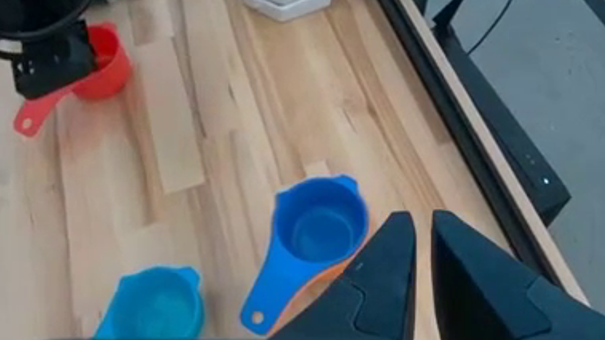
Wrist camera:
Operator: Could you check if pixel (233, 245) is closer to the camera than 800 millimetres?
Robot: Yep.
Operator: Going by depth from the camera, is pixel (510, 61) the nearer one relative to pixel (138, 312)?
Robot: Nope.
Operator: Which is nearer to us in this shot, pixel (273, 171) or pixel (24, 37)?
Robot: pixel (24, 37)
